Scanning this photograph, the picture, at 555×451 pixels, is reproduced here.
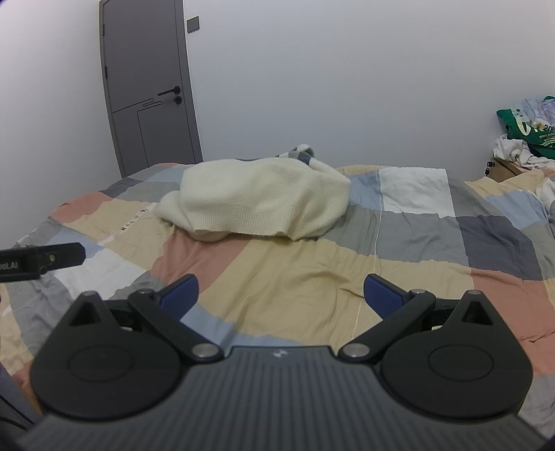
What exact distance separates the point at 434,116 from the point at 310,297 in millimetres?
1031

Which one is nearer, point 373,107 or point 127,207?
point 127,207

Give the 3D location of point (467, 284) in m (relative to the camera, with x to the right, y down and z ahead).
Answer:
(0.295, 0.107, 0.319)

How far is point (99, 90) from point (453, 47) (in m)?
2.307

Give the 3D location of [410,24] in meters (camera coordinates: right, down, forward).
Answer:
(0.559, -0.835, 0.772)

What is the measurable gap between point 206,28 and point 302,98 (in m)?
0.690

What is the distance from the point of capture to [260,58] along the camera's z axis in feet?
3.577

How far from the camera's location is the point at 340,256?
0.427 meters

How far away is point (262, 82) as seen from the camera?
114.8 centimetres

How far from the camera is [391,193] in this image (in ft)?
1.920

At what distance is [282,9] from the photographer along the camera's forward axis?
0.928 meters

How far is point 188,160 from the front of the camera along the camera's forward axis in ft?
5.015

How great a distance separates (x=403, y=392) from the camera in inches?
1.53

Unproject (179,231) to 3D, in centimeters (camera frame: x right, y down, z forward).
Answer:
(-22.3, 3.1, 52.9)

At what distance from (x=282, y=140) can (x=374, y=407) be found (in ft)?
4.249

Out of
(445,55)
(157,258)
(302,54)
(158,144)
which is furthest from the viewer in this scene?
(158,144)

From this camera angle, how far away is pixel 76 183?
144.7cm

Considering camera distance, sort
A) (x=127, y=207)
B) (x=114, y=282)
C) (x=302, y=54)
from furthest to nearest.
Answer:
(x=302, y=54) → (x=127, y=207) → (x=114, y=282)

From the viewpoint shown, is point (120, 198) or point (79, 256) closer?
point (79, 256)

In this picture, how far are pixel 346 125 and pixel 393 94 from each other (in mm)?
269

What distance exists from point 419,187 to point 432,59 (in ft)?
2.459

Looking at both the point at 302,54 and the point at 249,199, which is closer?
the point at 249,199

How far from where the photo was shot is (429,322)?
3.05 inches
